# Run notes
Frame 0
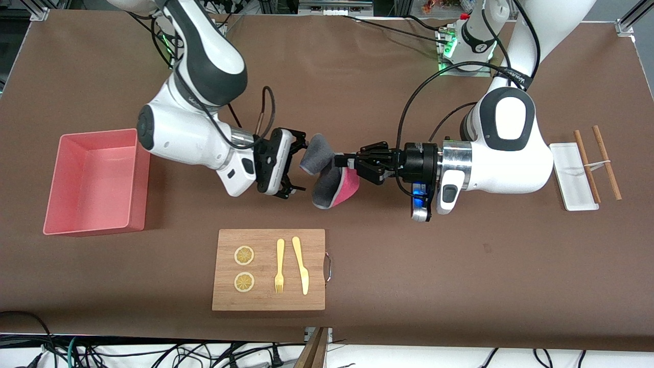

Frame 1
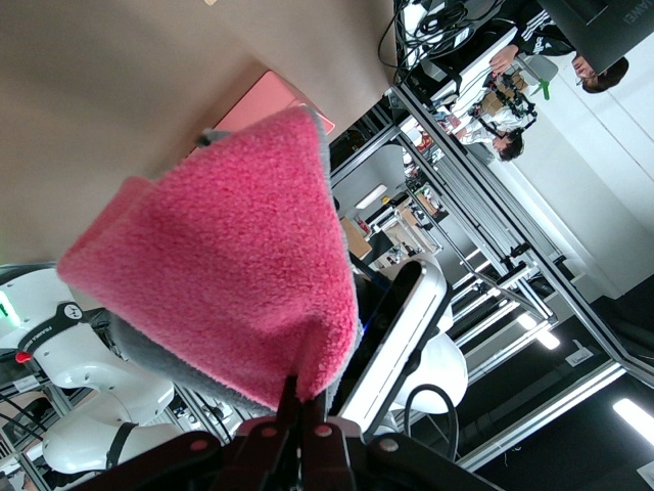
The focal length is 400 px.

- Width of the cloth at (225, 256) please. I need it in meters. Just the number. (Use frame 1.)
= 0.087
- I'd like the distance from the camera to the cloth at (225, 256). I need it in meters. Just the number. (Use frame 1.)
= 0.147
